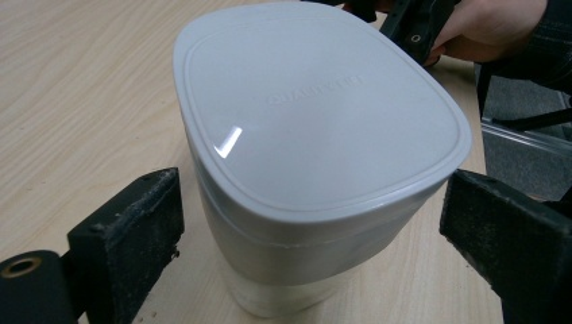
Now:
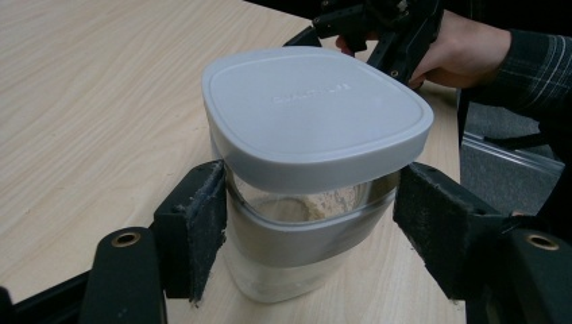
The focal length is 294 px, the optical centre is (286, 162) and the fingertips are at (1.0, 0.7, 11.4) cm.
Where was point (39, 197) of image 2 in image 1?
[3, 200]
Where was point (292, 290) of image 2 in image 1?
[298, 302]
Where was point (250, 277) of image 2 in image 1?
[246, 293]
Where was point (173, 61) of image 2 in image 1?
[159, 42]
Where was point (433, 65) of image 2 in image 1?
[456, 32]
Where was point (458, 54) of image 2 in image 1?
[486, 17]
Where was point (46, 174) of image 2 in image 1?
[12, 173]
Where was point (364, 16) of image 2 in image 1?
out of view
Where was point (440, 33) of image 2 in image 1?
out of view
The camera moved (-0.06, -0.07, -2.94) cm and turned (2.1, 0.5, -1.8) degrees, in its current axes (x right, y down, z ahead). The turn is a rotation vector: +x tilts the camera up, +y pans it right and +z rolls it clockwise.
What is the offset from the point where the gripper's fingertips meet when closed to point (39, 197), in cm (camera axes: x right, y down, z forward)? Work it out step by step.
In image 1: (3, 200)
Lens distortion: small
With the camera's turn undone = (3, 200) rotated by (-2.1, -0.5, 1.8) degrees = (-5, 202)
Disparity in x = -5 − 39 = -44 px
Pixels from centre = -5 − 286 = -291 px
Depth = (focal length × move right − pixels from centre × move ahead) / disparity = (294 × (-0.06) − (-291) × (-2.94)) / (-44) = (-17.64 − 855.54) / (-44) = -873.18 / (-44) = 19.8 cm
Right of the camera ≈ -16.8 cm
Down from the camera ≈ 2.4 cm
From the fingertips = (right, down, depth) − fingertips = (-16.8, 2.4, 19.8) − (1.0, 0.7, 11.4) = (-17.8, 1.7, 8.4) cm
Would closing now pinch that exact spot? no
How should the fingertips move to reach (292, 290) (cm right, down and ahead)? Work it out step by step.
In image 1: (298, 302)
Lens distortion: small
With the camera's turn undone = (298, 302) rotated by (-2.1, -0.5, 1.8) degrees = (291, 316)
Disparity in y = 316 − 290 = 26 px
Pixels from centre = 316 − 162 = 154 px
Depth = (focal length × move down − pixels from centre × move ahead) / disparity = (294 × (-0.07) − 154 × (-2.94)) / 26 = (-20.58 − (-452.76)) / 26 = 432.18 / 26 = 16.6 cm
Right of the camera = (x − centre x) × depth / focal length = (292 − 286) × 16.6 / 294 = 0.3 cm
Down from the camera = (y − centre y) × depth / focal length = (290 − 162) × 16.6 / 294 = 7.2 cm
From the fingertips = (right, down, depth) − fingertips = (0.3, 7.2, 16.6) − (1.0, 0.7, 11.4) = (-0.7, 6.5, 5.2) cm
Would closing now pinch that exact spot? no
